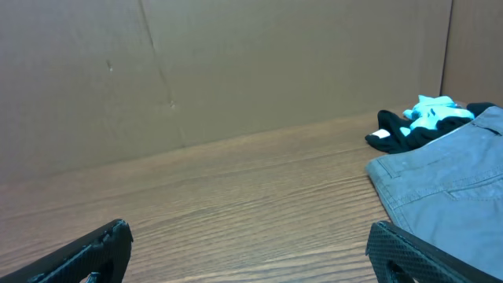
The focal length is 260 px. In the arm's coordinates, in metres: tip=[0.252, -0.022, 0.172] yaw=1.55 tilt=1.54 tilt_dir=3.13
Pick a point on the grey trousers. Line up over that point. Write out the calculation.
Grey trousers: pixel (448, 197)
Going straight down, the gripper lands: below the image
Gap right in the image ≈ 0.211 m
Gap up in the image ≈ 0.170 m
Image right, in the arm's axes = (cos(yaw), sin(yaw)) = (cos(1.55), sin(1.55)) = (0.021, 1.000)
Image up, in the arm's axes = (-sin(yaw), cos(yaw)) = (-1.000, 0.021)
Move = gap right · image right + gap up · image up = 0.211 · (0.021, 1.000) + 0.170 · (-1.000, 0.021) = (-0.166, 0.215) m
New position = tip + move = (0.252, -0.022) + (-0.166, 0.215) = (0.086, 0.193) m
Distance to move = √((-0.166)² + 0.215²) = 0.272 m
Lined up already (within 0.02 m)? 0.272 ≥ 0.02, so no
